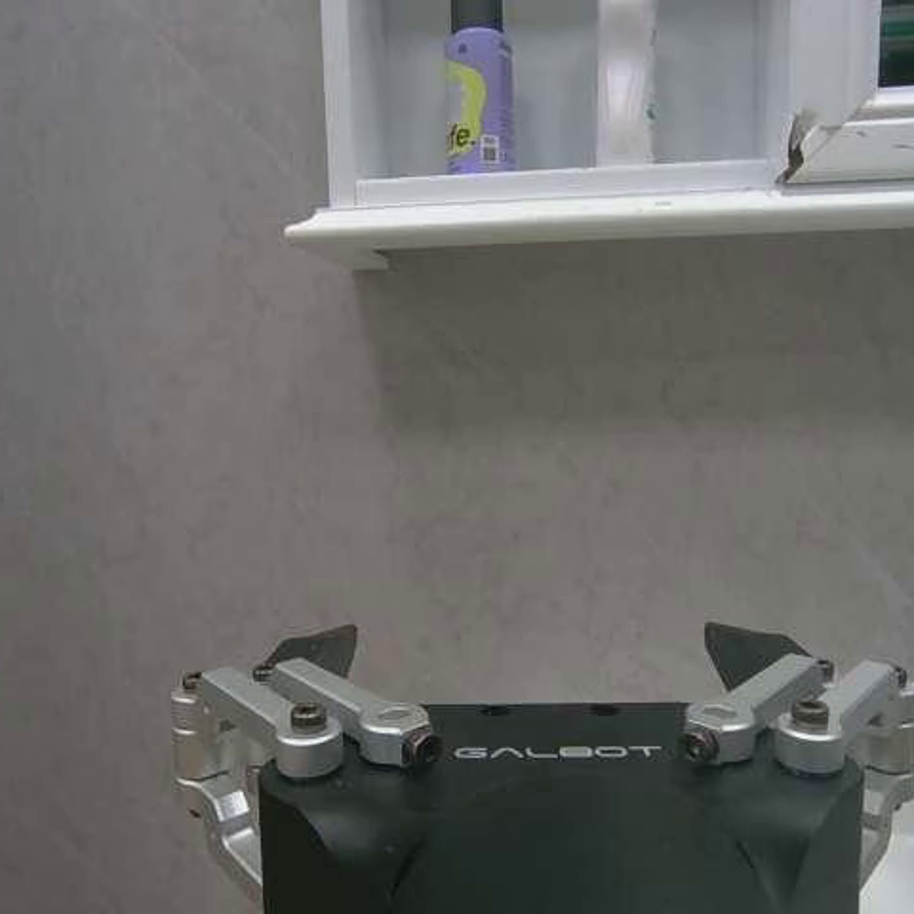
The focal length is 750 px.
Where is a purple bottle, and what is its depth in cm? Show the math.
Pixel: (480, 138)
Edge pixels: (448, 87), (511, 86)
Span in the image = √((511 - 448)² + (87 - 86)²) = 63 px
Real span ≈ 4.1 cm
Depth = focal length × real span / span in the image = 750 × 4.1 / 63 = 48.8 cm
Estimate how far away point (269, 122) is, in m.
0.570
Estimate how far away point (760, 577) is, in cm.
55.9
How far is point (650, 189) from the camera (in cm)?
44.3
